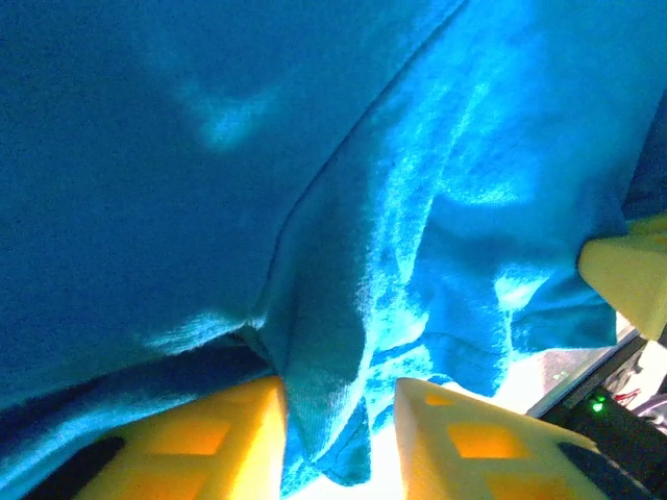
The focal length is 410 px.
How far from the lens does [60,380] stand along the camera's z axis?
7.0 cm

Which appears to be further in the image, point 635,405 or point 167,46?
point 635,405

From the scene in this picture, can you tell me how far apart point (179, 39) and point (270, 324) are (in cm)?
5.7

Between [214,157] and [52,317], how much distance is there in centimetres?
3.8

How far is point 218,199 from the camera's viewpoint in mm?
73

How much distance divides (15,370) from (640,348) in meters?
0.440

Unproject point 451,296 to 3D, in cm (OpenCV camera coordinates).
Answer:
(3.6, 1.4, 12.3)

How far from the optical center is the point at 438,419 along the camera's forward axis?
6.9 centimetres

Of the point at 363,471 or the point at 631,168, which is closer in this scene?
the point at 363,471

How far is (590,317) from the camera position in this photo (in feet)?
0.575

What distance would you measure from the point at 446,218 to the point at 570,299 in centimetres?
9.5

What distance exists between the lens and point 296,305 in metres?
0.088

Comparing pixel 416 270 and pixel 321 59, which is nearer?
pixel 321 59

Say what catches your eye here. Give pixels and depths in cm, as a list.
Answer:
- t-shirt [417,208]: 9.3 cm

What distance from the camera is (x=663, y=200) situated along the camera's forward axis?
6.59 inches

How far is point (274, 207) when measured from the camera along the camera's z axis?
3.08 inches

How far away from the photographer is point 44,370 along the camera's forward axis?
0.067 metres

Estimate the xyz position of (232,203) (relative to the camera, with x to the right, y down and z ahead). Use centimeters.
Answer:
(-1.8, -0.8, 7.5)
